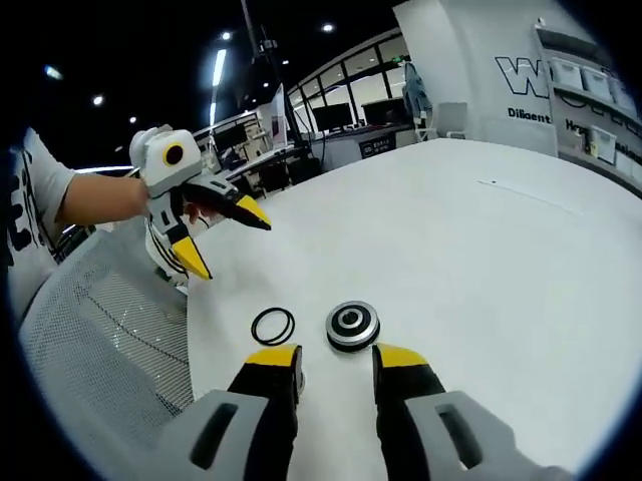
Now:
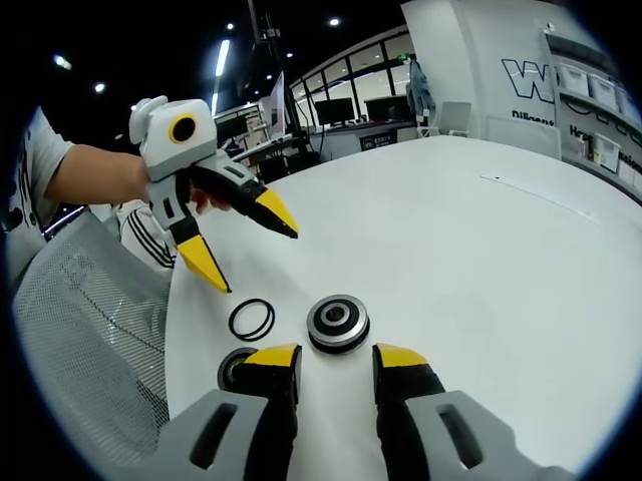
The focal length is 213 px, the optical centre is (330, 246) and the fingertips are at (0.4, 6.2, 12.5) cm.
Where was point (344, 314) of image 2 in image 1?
[358, 317]
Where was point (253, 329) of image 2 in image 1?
[275, 335]
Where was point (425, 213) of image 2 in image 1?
[425, 222]
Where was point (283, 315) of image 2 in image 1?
[302, 321]
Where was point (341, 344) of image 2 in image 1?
[355, 343]
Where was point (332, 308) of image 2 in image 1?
[347, 313]
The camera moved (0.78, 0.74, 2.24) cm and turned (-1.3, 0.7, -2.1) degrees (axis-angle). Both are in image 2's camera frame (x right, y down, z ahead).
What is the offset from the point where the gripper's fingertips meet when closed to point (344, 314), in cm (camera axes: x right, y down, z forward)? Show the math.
Same point in image 1: (358, 317)
Lens distortion: small
Corrected for the turn = (358, 317) rotated by (1.3, -0.7, 2.1) degrees = (353, 312)
Parallax in x = 353 - 344 = 9 px, too small to triangulate
Depth ≈ 13.5 cm
Right of the camera ≈ 0.9 cm
Down from the camera ≈ 4.5 cm
From the fingertips = (right, down, depth) - fingertips = (0.9, 4.5, 13.5) - (0.4, 6.2, 12.5) = (0.5, -1.7, 1.0) cm
Between the fingers? maybe
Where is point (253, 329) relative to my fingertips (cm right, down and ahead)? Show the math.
Same point in image 1: (275, 335)
Lens distortion: too large to triangulate
Depth ≈ 16.3 cm
Right of the camera ≈ -6.6 cm
Down from the camera ≈ 7.1 cm
From the fingertips = (right, down, depth) - fingertips = (-6.6, 7.1, 16.3) - (0.4, 6.2, 12.5) = (-7.0, 0.9, 3.8) cm
Between the fingers? no
